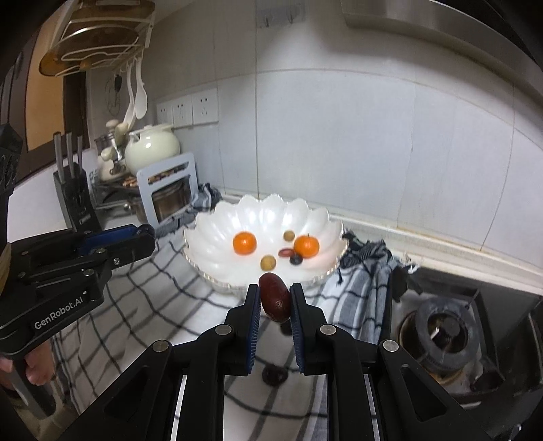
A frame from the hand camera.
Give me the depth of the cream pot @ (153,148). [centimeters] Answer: 41.5
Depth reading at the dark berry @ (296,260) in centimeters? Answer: 36.3
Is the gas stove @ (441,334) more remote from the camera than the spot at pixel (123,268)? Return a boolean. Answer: false
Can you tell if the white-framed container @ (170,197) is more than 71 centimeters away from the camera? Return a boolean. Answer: false
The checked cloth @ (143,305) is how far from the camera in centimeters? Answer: 28.0
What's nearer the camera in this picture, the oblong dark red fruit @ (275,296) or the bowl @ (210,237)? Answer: oblong dark red fruit
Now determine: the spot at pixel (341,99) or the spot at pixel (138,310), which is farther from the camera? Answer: spot at pixel (341,99)
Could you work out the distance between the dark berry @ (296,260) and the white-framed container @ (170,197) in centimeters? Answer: 36.2
